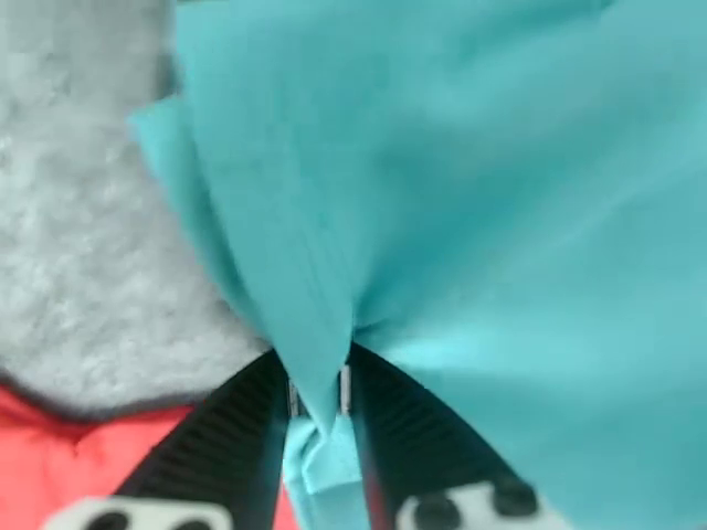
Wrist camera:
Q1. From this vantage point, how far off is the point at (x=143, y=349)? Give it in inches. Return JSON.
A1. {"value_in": 4.5}

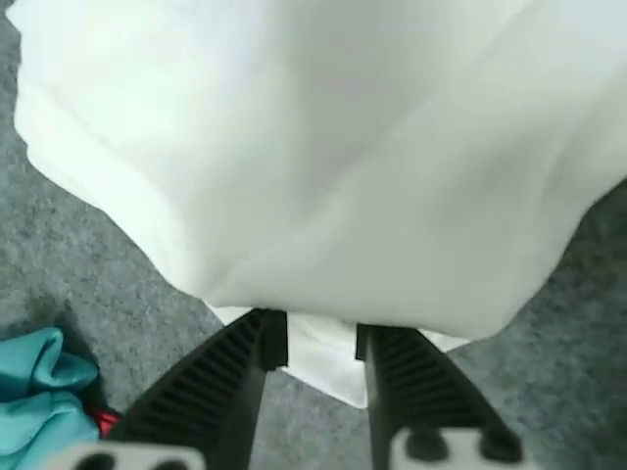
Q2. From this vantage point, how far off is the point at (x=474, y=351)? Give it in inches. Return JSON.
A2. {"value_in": 5.4}

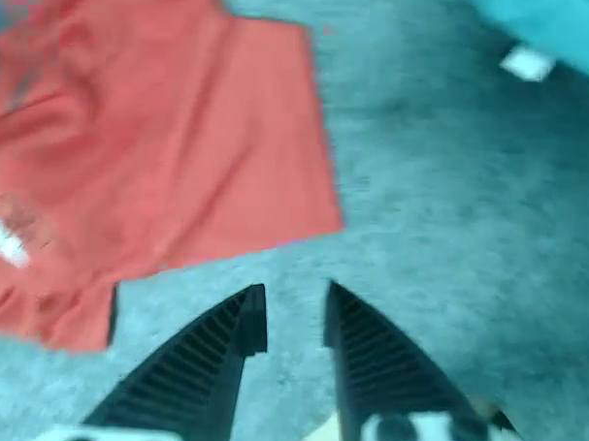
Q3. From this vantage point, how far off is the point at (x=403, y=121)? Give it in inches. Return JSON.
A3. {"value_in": 8.6}

